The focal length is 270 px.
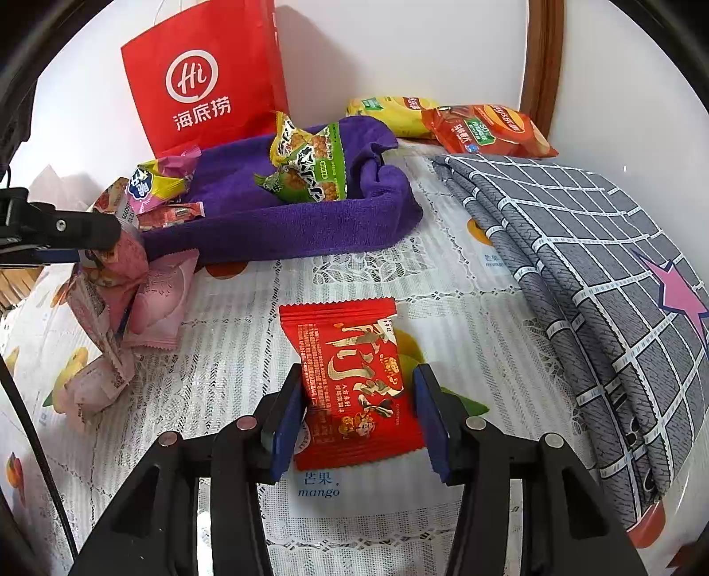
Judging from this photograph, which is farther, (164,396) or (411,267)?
(411,267)

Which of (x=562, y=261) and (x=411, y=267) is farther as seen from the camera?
(x=411, y=267)

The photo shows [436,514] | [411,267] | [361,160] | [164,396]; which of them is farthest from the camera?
[361,160]

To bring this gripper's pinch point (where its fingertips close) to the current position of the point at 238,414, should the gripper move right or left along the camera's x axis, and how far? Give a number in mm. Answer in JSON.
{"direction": "left", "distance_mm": 59}

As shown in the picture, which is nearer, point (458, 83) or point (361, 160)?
point (361, 160)

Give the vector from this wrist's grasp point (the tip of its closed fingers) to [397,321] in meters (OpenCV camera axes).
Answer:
(0.019, -0.026, 0.015)

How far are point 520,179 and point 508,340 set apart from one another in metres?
0.168

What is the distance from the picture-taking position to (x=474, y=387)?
0.117 metres

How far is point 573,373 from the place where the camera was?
105mm

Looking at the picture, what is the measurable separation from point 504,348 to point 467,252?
75 mm

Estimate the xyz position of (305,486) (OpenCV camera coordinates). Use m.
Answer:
(-0.022, 0.075, 0.090)

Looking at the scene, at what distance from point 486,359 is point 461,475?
0.257 feet

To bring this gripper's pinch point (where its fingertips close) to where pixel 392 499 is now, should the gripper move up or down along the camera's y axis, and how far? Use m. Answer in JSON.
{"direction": "down", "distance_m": 0.042}

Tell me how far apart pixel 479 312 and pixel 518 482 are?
9.5 cm

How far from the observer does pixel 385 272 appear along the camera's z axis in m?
0.169

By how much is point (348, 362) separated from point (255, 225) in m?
0.110

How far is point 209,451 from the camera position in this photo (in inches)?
2.49

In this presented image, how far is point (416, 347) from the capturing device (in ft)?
0.436

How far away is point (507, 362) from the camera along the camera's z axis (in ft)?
0.407

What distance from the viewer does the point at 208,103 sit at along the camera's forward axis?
0.261 metres

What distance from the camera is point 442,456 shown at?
0.068 meters

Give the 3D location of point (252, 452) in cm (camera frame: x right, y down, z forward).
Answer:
(-3.1, 4.3, 6.5)

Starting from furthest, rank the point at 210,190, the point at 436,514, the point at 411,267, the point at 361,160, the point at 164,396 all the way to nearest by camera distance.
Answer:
the point at 210,190
the point at 361,160
the point at 411,267
the point at 164,396
the point at 436,514

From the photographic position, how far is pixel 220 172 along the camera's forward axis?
29.1 centimetres

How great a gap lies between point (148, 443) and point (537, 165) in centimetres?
41.1

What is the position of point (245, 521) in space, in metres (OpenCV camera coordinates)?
(-0.024, 0.047, 0.040)

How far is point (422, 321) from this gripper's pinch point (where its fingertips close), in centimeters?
4.4
